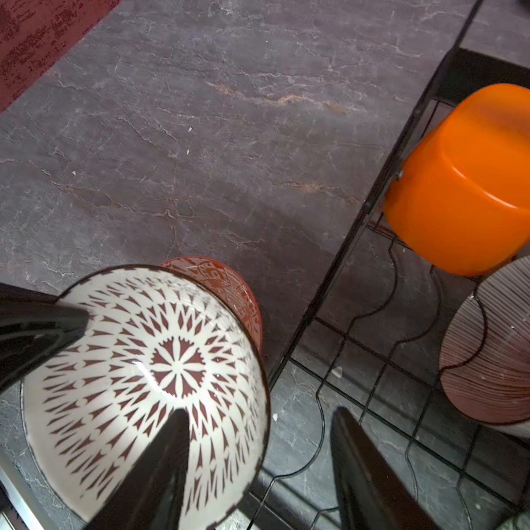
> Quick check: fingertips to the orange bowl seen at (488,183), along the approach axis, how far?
Around 11.9 centimeters to go.
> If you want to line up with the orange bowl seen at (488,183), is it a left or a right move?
I'd say right.
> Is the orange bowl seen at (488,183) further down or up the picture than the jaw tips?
The orange bowl seen at (488,183) is further up in the picture.
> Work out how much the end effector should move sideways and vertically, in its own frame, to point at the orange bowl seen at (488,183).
Shift 14.0 centimeters right and 4.6 centimeters up.
